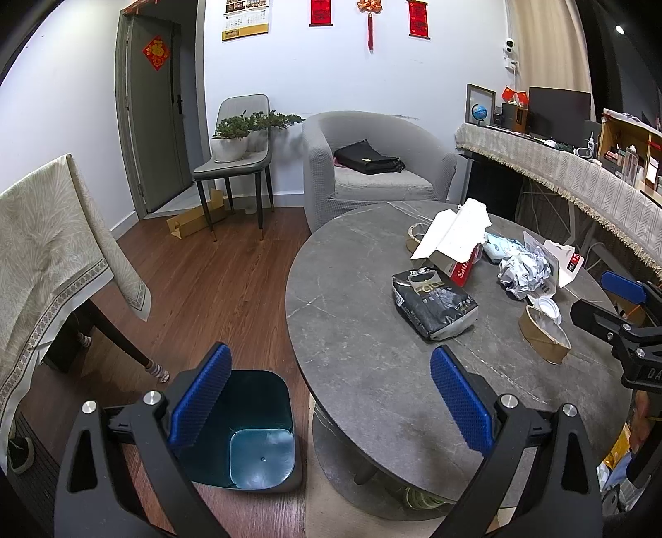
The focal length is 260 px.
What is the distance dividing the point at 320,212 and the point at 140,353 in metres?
0.90

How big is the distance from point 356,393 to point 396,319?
0.08 m

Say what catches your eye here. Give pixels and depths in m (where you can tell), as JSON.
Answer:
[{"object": "cloth-covered table", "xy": [50, 248]}, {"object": "packet", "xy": [435, 304], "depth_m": 0.197}, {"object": "empty teal bin", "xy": [248, 431], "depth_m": 0.559}, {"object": "cloth-covered counter", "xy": [579, 174]}]

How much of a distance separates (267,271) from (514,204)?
5.472ft

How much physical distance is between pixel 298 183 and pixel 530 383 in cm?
172.8

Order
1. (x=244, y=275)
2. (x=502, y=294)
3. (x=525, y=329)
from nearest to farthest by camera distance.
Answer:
(x=525, y=329)
(x=502, y=294)
(x=244, y=275)

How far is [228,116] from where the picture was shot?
1.28m

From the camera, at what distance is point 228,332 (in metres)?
0.85

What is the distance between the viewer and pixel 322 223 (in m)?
1.13

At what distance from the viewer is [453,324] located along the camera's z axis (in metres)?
0.18

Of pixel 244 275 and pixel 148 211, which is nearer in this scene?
pixel 244 275

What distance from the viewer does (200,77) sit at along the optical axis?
45.87 inches

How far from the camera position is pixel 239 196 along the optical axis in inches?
66.88

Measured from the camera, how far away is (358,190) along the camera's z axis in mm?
1047

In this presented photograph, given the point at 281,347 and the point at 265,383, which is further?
the point at 281,347

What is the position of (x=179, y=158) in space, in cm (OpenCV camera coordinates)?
(-158.9, -123.1, 215.8)

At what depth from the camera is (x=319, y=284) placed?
25.1 cm

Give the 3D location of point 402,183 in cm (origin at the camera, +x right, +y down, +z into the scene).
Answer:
(33.9, -41.5, 108.0)
